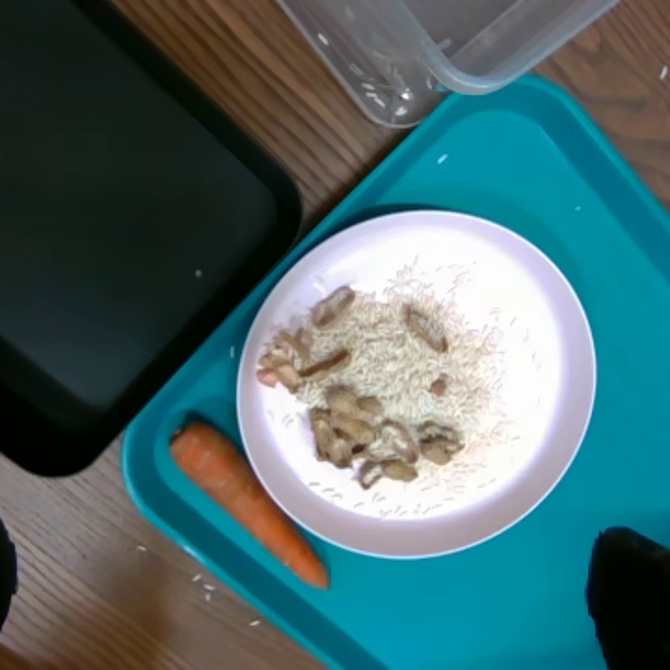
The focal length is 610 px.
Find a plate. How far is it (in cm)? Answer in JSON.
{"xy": [443, 254], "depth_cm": 30.9}
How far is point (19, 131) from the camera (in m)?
0.288
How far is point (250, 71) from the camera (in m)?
0.291
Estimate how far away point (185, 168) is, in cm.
29.7
